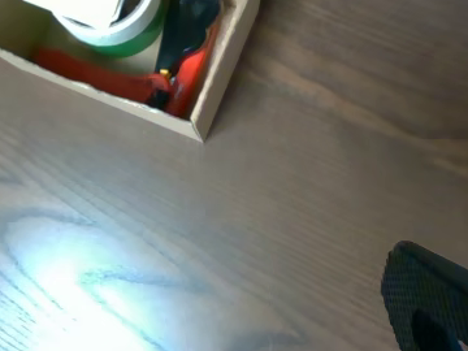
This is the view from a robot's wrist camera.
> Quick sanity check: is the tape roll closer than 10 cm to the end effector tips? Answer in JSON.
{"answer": false}
